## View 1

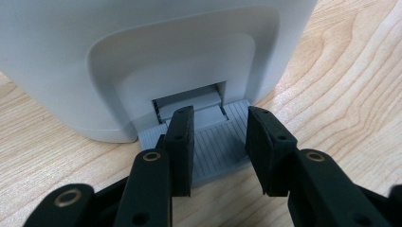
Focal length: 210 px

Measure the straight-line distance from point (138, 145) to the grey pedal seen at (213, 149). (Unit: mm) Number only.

50

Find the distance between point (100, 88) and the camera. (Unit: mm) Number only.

76

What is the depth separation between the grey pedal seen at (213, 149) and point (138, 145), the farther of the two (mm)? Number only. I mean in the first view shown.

25

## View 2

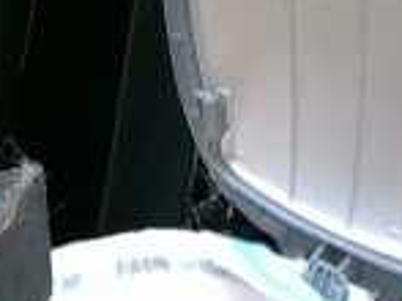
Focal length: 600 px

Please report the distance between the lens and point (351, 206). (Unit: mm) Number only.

275

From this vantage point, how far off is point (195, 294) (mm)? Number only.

306

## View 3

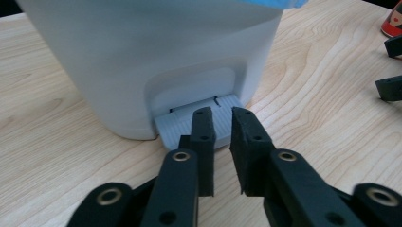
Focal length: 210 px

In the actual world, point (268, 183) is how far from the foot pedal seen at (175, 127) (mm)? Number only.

89

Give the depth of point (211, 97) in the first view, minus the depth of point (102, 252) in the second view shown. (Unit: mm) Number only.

-169

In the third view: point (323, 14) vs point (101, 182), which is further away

point (323, 14)

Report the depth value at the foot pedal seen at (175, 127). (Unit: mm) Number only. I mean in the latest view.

152

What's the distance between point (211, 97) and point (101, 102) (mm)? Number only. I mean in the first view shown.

60

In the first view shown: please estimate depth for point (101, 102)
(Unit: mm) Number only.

83

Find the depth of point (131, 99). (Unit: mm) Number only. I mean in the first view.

95

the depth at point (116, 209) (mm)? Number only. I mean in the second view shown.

1565

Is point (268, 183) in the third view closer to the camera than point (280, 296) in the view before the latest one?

yes

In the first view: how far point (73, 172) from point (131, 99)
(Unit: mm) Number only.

59

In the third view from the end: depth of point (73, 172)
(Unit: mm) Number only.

114

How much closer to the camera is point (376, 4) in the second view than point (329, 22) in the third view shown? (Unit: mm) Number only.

98

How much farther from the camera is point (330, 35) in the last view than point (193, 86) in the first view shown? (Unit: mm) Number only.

191

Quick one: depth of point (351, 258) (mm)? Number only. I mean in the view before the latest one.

278

